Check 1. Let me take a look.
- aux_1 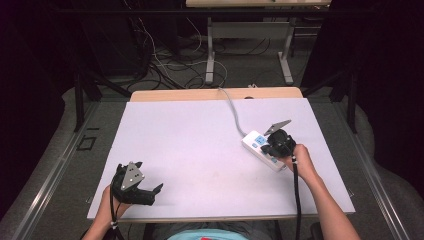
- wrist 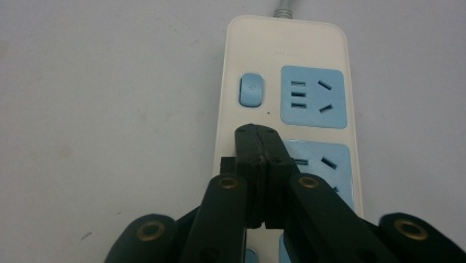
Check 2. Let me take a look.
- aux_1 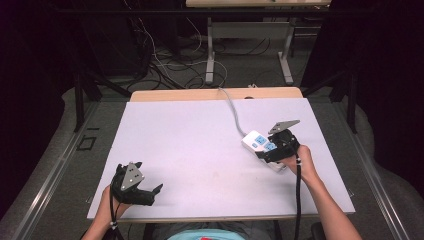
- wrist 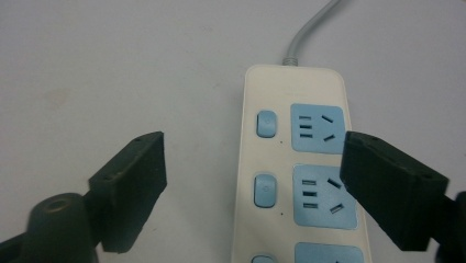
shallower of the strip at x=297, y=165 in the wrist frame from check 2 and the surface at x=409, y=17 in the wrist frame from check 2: The strip at x=297, y=165 in the wrist frame from check 2
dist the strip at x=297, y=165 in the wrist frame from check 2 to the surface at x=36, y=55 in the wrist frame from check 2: 0.241 m
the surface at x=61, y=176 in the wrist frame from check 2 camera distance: 0.164 m
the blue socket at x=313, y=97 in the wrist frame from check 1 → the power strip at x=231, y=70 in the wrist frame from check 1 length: 0.045 m
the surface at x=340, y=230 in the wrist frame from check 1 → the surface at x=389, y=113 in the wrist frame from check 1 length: 0.135 m
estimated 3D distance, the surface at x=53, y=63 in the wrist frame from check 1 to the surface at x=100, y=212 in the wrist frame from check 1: 0.104 m
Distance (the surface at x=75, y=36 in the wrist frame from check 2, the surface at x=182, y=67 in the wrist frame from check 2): 0.110 m
